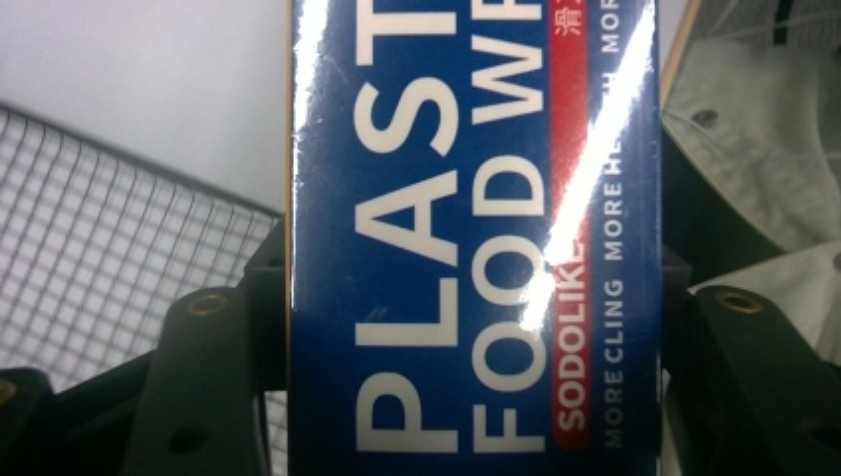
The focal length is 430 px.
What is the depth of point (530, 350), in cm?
6.8
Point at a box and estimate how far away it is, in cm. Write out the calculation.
Location: (475, 320)
Edge pixels: (292, 238), (657, 238)
Size in the image = 657 - 292 = 365 px
Actual size ≈ 5.9 cm
Depth = focal length · actual size / size in the image = 430 · 5.9 / 365 = 7.0 cm
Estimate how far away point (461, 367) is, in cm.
6.9
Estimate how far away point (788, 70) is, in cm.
33.7
